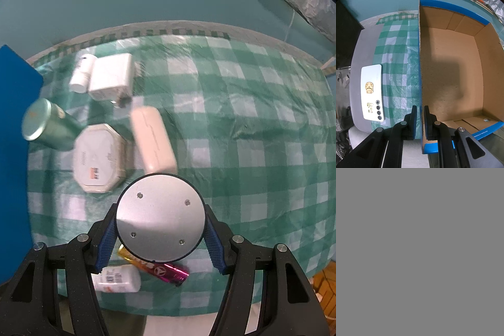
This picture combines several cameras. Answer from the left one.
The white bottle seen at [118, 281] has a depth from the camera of 4.4 in.
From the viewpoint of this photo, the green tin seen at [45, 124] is 3.4 in away.
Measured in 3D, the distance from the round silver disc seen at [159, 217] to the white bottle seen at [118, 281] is 3.4 in.
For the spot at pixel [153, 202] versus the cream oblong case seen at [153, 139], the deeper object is the cream oblong case seen at [153, 139].
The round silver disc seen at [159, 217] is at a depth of 3.6 in.
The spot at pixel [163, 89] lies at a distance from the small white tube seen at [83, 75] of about 3.5 in.
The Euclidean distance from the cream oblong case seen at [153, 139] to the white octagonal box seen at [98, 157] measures 2.0 in.
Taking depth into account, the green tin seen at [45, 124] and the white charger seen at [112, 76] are 3.0 in apart.
